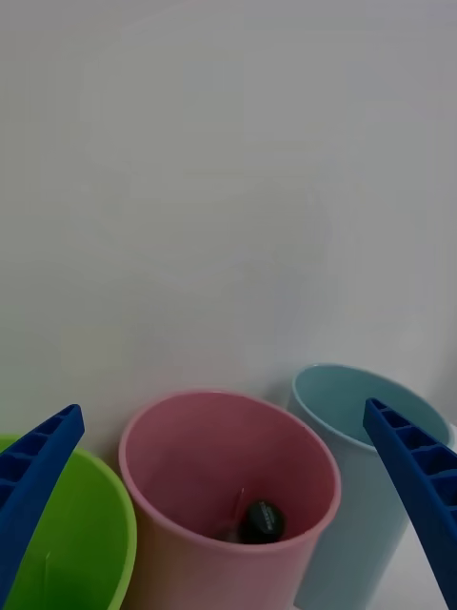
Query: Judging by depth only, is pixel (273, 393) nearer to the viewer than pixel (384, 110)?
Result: Nope
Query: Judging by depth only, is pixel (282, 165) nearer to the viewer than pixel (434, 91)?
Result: Yep
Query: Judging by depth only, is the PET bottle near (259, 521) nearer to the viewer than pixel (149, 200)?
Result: Nope
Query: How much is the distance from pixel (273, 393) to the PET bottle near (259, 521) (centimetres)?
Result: Approx. 15.9 centimetres
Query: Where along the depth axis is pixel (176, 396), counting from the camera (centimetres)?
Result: Approx. 33.7 centimetres
